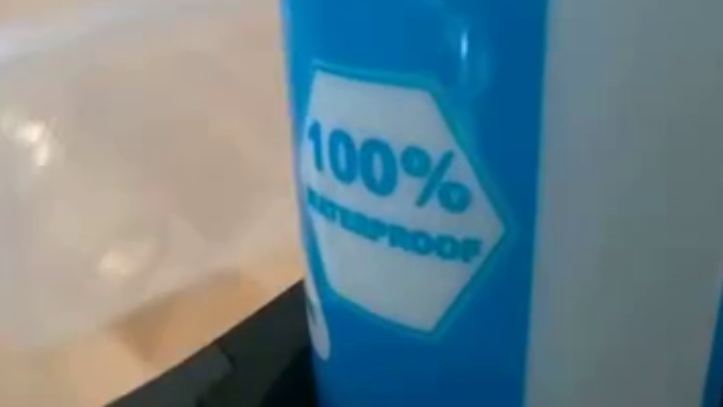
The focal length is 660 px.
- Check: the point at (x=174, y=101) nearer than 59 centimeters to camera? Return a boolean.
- True
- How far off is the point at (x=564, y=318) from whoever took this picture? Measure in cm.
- It's about 6.0 centimeters away.
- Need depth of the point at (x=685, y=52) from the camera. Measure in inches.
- About 2.1 inches from the camera.
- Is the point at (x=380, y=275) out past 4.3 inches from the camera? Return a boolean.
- False
